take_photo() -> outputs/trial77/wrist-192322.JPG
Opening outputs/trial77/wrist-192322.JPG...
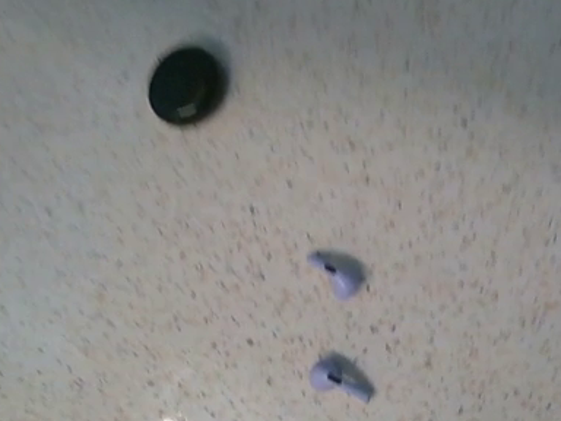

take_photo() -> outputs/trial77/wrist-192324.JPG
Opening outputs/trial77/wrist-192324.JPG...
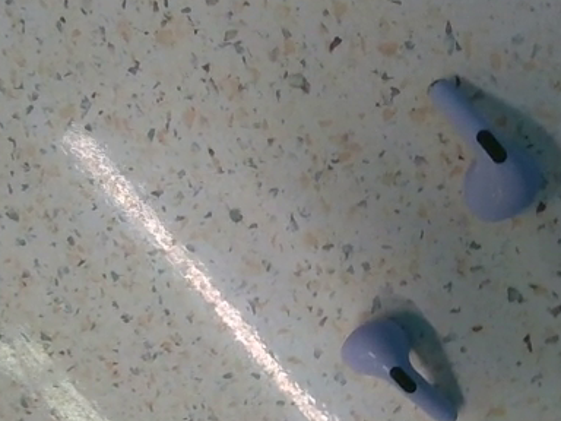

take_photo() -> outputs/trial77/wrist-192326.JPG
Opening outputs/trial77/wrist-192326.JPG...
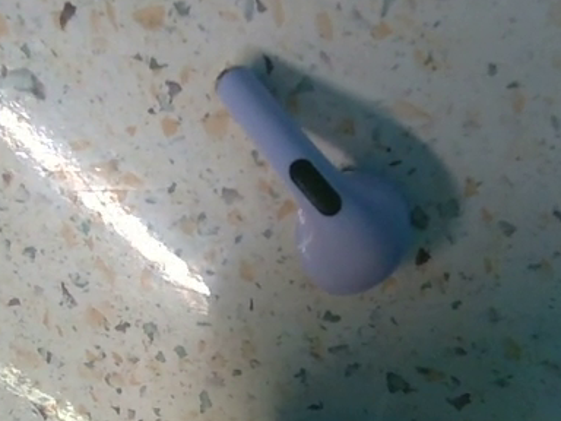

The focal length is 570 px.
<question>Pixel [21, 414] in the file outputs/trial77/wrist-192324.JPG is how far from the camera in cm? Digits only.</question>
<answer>18.1</answer>
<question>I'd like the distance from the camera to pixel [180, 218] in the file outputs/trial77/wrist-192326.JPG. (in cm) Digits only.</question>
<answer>8.7</answer>
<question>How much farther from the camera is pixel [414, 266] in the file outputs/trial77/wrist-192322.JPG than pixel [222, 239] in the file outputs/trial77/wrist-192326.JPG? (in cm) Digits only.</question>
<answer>19.8</answer>
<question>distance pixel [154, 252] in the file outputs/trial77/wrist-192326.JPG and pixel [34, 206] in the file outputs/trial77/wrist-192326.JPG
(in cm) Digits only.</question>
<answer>2.1</answer>
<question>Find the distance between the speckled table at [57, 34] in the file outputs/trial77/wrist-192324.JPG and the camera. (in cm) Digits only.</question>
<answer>15.8</answer>
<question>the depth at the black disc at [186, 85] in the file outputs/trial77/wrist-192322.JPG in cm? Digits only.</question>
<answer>34.3</answer>
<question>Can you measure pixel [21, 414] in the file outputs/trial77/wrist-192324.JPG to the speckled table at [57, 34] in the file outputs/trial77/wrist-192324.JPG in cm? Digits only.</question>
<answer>11.7</answer>
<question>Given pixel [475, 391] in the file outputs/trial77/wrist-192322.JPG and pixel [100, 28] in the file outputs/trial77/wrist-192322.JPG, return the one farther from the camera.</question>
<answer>pixel [100, 28] in the file outputs/trial77/wrist-192322.JPG</answer>
